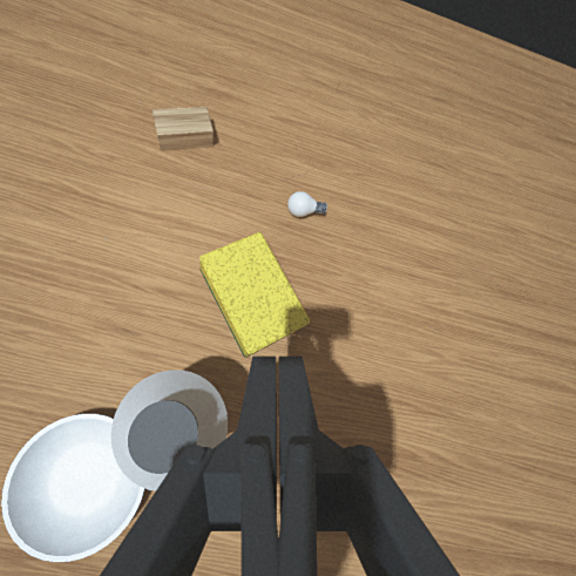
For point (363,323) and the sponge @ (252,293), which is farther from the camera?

point (363,323)

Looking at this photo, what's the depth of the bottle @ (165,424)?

150 millimeters

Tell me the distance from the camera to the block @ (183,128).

322 millimeters

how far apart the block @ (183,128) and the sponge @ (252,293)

179 millimeters

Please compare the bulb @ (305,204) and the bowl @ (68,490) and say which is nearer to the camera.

the bowl

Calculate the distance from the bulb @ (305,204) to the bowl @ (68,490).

299 millimeters

